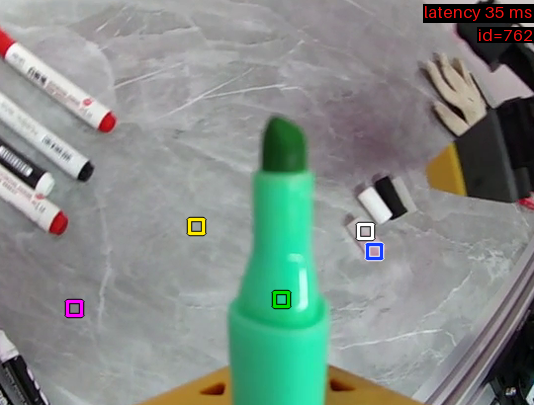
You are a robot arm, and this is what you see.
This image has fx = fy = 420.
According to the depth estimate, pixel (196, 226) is eleven inches from the camera.
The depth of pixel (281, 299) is two inches.
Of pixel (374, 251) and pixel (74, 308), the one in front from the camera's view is pixel (74, 308).
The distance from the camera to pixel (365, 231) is thirteen inches.
